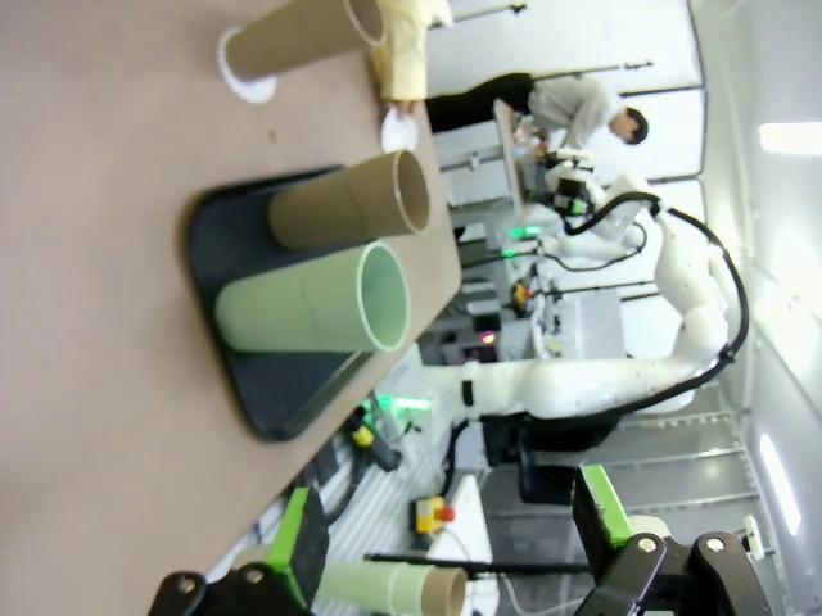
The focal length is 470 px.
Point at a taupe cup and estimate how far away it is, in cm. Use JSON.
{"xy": [347, 207], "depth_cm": 43.1}
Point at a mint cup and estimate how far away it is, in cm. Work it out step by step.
Location: (314, 316)
Opposite edges: (310, 261), (314, 352)
Apparent span = sqrt((314 - 310)^2 + (352 - 261)^2) = 91 px
Real span: about 7.2 cm
Distance = focal length * real span / apparent span = 470 * 7.2 / 91 = 37.2 cm
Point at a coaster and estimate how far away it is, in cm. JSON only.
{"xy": [258, 91], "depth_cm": 47.1}
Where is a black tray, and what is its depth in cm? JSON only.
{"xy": [230, 245], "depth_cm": 42.6}
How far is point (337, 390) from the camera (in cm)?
54.7
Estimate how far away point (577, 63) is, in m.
2.984
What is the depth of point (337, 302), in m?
0.332
